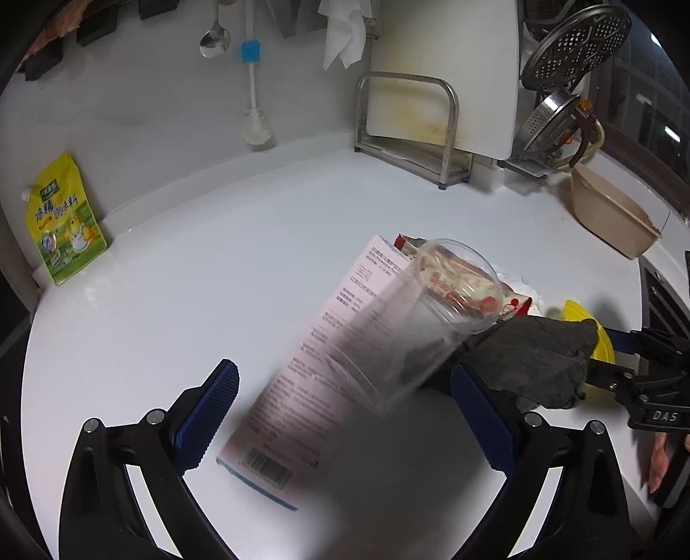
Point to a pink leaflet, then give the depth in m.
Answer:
[311,379], 0.149 m

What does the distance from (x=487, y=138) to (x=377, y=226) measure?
20.0 cm

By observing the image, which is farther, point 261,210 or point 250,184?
point 250,184

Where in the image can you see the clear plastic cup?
(406, 323)

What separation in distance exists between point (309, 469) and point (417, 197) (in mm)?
335

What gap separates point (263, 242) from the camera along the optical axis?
27.0 cm

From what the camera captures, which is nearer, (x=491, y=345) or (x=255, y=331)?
(x=491, y=345)

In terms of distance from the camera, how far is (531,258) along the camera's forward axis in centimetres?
25.6

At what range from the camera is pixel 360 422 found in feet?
0.473

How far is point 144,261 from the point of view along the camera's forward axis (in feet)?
0.831

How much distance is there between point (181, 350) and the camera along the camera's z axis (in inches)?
6.94

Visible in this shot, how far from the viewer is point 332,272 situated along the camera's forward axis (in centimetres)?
23.6

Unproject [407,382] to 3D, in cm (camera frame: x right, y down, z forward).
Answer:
(3.9, 6.0, 15.7)

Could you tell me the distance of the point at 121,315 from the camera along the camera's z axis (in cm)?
19.7

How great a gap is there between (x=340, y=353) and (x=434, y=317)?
0.074 meters

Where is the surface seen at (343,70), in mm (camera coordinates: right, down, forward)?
(-3, -391, 357)

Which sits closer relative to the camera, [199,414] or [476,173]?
[199,414]

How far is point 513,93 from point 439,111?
11.6 centimetres

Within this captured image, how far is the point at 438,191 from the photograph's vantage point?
357mm
